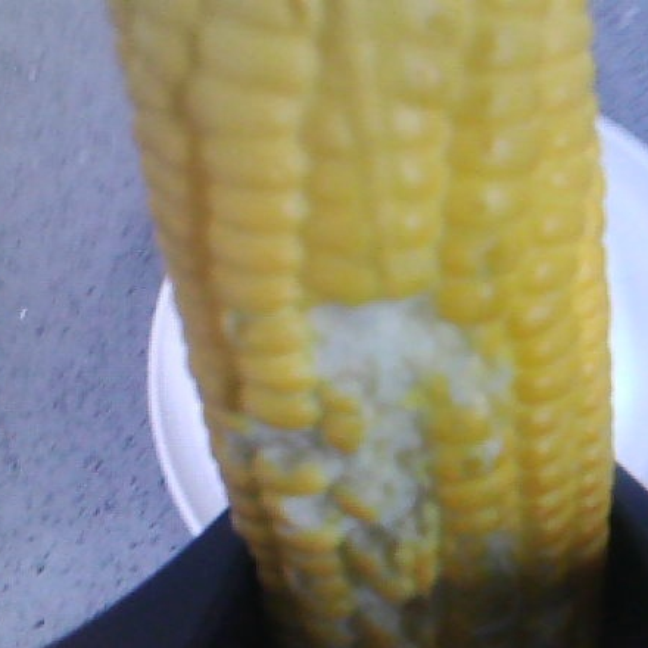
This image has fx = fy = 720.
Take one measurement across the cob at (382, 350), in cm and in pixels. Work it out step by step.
Physical span: about 4.6 cm
Opposite edges: (190, 360), (608, 340)
Span in the image = sqrt((608 - 190)^2 + (360 - 340)^2) = 418 px
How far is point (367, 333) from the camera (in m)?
0.071
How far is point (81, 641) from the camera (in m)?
0.070
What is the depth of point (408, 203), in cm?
6.6
